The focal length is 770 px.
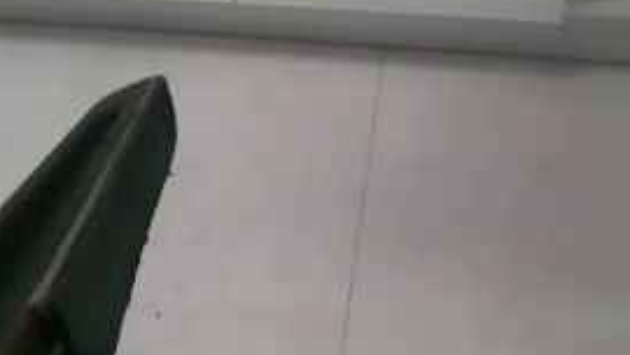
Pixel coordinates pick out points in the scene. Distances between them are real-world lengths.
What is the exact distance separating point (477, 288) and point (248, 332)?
237mm

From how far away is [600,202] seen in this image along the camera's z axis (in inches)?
33.31

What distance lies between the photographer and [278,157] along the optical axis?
2.989 ft

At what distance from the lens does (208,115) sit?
37.66 inches

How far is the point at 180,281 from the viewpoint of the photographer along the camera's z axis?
2.694 feet

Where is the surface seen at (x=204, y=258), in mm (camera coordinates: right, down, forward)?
(-115, 85, 837)

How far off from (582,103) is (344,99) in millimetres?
301

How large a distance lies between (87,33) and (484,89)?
20.96 inches

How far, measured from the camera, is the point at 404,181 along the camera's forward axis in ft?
2.882

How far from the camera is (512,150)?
2.942ft

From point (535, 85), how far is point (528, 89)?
0.045 ft

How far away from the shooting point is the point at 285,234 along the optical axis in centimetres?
84.8

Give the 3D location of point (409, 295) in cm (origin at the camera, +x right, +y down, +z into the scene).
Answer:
(9.8, 12.1, 79.2)

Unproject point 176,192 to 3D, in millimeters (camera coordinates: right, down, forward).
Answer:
(-154, 16, 885)

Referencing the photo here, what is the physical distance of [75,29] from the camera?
1059mm

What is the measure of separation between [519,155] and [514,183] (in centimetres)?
4.2

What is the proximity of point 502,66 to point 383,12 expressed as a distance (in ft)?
0.560

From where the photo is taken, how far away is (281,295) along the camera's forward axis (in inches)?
31.61
